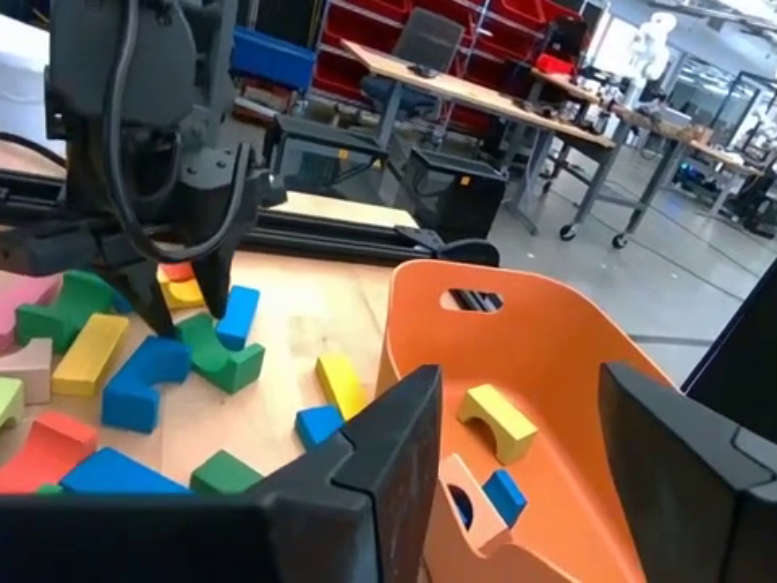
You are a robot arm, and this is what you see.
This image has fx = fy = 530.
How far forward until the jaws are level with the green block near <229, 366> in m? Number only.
0.230
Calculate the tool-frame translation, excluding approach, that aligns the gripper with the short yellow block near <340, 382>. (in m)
left 0.110, down 0.153
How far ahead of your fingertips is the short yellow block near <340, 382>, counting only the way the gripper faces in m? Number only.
0.262
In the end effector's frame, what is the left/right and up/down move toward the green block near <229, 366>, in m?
left 0.179, down 0.121
